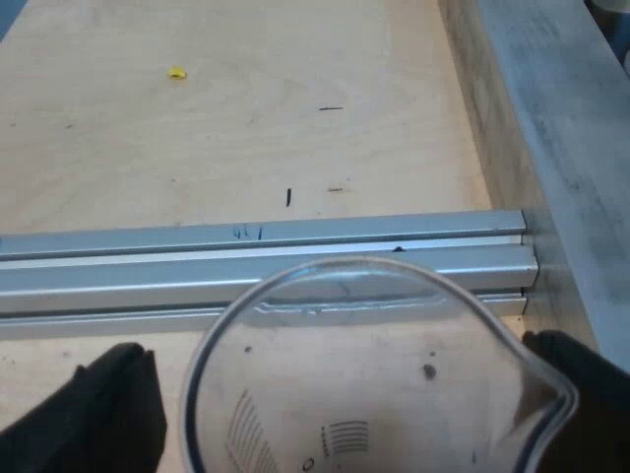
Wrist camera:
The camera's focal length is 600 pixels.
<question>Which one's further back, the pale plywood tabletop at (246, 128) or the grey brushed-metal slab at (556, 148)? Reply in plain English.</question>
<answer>I'd go with the pale plywood tabletop.</answer>
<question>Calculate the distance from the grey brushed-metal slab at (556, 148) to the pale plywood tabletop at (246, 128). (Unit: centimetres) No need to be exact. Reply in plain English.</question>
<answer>About 16 centimetres, straight-line.</answer>
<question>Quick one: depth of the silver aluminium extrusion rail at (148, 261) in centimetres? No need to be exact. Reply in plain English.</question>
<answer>The silver aluminium extrusion rail at (148, 261) sits about 22 centimetres away.</answer>
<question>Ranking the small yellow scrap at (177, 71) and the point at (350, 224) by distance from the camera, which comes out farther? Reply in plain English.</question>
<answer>The small yellow scrap at (177, 71) is further.</answer>
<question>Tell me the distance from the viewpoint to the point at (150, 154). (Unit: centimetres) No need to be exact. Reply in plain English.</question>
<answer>I'd say 30 centimetres.</answer>
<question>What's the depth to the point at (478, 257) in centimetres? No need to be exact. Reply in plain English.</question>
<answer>21 centimetres or so.</answer>
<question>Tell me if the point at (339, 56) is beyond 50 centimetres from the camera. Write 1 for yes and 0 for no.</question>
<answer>0</answer>
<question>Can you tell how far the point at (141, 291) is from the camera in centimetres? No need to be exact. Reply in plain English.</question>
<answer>Close to 21 centimetres.</answer>
